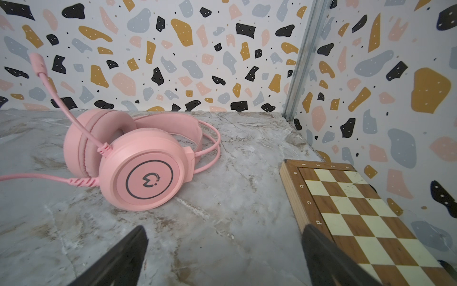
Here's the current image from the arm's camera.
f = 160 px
Along the tool axis, the wooden chessboard at column 358, row 210 sits beyond the tool tip by 0.084 m.
To line up with the pink headphones at column 138, row 163, the gripper must shift left.
In the gripper's forward direction, the gap from the tips to the pink headphones at column 138, row 163 measures 0.089 m.
To be in line with the wooden chessboard at column 358, row 210, the fingertips should slide 0.175 m right.
